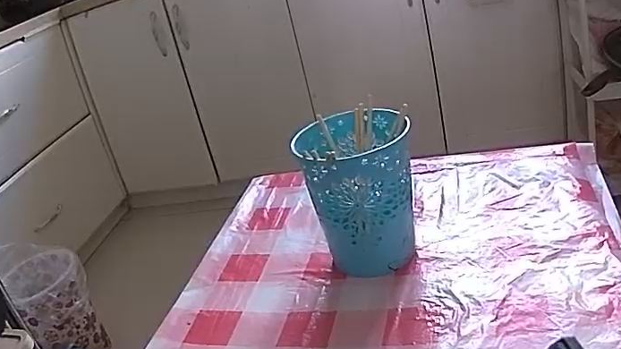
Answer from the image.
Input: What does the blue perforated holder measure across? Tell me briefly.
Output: About 4.5 in across.
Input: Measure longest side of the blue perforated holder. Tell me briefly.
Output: 7.9 in or so.
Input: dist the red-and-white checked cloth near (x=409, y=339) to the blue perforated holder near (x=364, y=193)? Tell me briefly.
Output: approx 6.1 in
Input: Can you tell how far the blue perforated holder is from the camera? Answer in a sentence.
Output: I'd say 22.2 in.
